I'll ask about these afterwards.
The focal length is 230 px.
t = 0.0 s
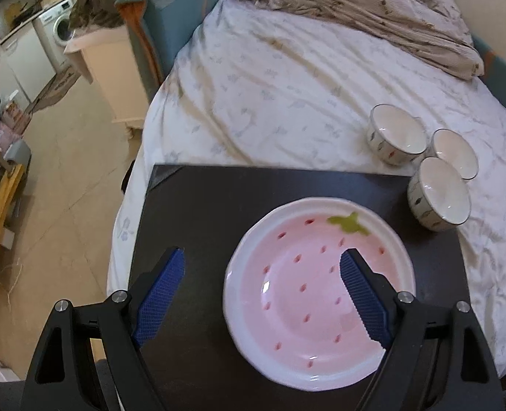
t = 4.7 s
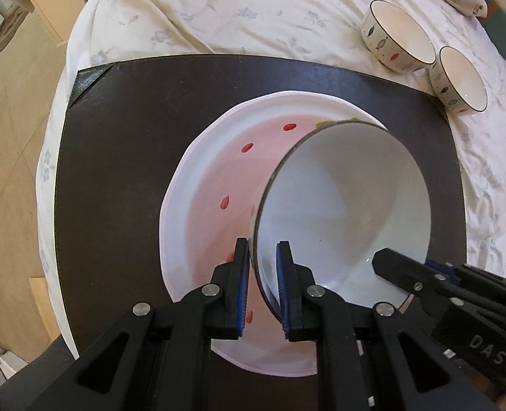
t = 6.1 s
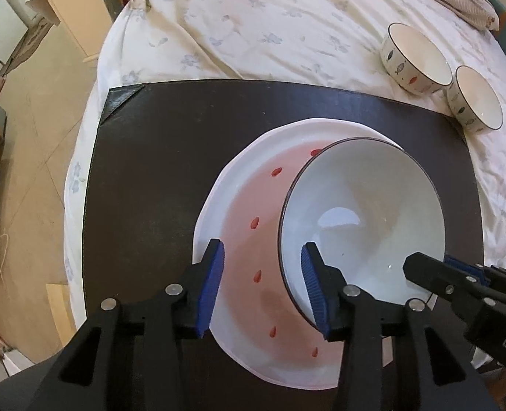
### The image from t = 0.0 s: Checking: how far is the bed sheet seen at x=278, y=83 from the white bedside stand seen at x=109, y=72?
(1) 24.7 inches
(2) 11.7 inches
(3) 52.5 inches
1

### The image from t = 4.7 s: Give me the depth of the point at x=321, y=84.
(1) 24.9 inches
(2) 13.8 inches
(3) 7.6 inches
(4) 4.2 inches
3

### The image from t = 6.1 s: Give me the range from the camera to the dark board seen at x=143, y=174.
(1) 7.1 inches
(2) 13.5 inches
1

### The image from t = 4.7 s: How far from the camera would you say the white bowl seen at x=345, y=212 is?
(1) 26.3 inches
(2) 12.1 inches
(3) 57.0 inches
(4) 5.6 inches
4

